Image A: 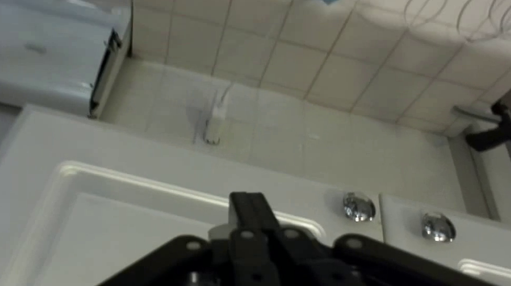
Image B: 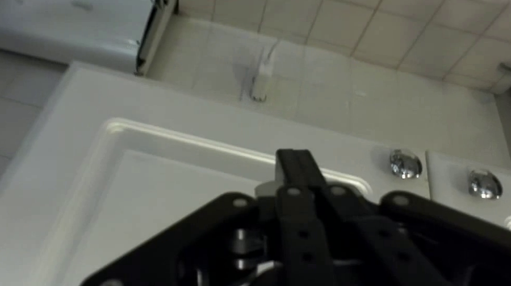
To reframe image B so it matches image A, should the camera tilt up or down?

up

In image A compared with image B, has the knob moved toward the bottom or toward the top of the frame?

toward the bottom

